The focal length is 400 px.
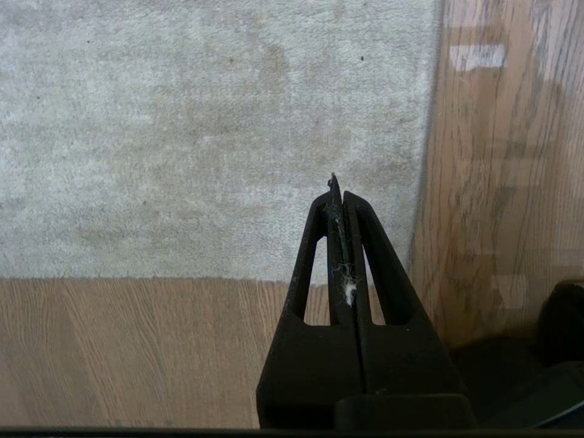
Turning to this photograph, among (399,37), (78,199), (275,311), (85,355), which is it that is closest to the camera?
(399,37)

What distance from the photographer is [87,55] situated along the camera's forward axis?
43.1 cm

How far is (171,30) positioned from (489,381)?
0.54m

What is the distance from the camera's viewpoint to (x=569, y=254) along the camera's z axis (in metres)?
0.50

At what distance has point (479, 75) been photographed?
422 mm

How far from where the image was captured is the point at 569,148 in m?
0.45

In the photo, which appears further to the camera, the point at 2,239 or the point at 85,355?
the point at 85,355

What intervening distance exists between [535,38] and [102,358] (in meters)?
0.72

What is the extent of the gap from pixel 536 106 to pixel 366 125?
0.631ft

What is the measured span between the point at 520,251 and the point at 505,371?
15.4cm

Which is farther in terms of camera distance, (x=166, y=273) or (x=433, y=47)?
(x=166, y=273)

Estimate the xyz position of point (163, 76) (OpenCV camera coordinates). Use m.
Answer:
(-0.140, -0.155, 0.435)

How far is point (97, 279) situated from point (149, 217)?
0.14 metres

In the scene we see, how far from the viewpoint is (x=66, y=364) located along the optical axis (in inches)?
24.64

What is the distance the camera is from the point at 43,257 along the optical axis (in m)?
0.54

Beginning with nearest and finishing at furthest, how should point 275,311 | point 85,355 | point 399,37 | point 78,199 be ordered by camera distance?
1. point 399,37
2. point 78,199
3. point 275,311
4. point 85,355

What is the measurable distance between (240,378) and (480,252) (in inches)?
15.78

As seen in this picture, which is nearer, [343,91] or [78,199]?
[343,91]

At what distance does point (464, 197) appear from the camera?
0.48 m

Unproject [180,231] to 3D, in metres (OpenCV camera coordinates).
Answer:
(-0.143, 0.016, 0.509)

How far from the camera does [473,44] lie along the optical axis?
411 mm

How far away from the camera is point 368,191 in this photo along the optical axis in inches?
18.41

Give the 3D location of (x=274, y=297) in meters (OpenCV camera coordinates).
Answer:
(-0.026, 0.110, 0.552)
